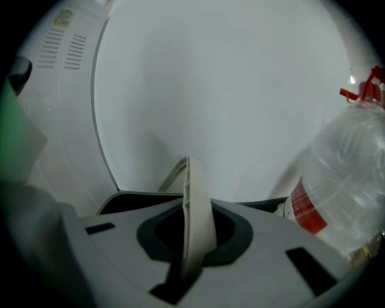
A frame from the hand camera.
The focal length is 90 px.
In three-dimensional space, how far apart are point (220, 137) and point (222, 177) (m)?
0.107
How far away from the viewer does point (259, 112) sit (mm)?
153
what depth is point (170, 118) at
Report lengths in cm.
18.3
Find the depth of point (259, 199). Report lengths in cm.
25.4
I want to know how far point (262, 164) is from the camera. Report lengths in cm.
20.6
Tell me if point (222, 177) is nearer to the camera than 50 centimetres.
yes
